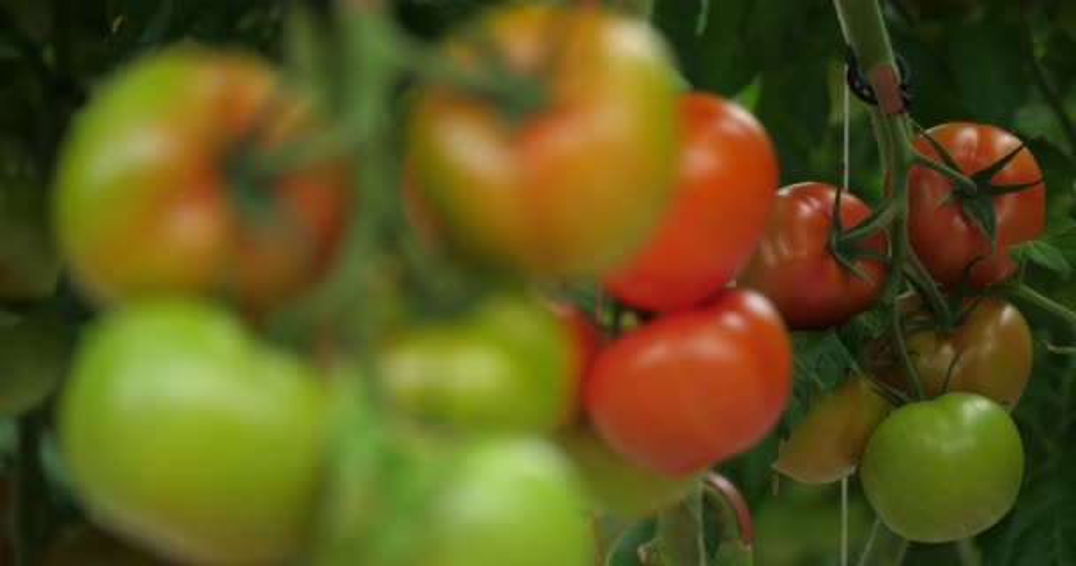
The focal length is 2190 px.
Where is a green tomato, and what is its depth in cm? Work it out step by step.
Location: (484, 368)
Opposite edges: (381, 374), (572, 361)
Span in pixels = √((572 - 381)² + (374 - 361)²) = 191 px
Physical span ≈ 5.1 cm
Depth = focal length · physical span / span in pixels = 2190 · 5.1 / 191 = 58.5 cm
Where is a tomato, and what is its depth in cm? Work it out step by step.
Location: (192, 186)
Opposite edges: (61, 154), (340, 225)
Span in pixels = √((340 - 61)² + (225 - 154)²) = 288 px
Physical span ≈ 7.5 cm
Depth = focal length · physical span / span in pixels = 2190 · 7.5 / 288 = 57.0 cm
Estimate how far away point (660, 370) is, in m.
0.760
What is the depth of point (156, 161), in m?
0.567
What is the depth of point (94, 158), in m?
0.568
